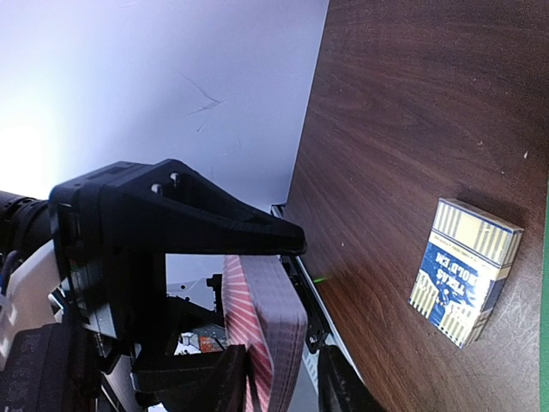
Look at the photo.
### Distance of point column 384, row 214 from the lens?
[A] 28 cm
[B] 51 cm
A

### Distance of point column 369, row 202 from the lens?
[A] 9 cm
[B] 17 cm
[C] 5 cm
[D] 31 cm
D

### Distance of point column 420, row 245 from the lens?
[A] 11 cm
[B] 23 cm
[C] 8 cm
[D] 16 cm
B

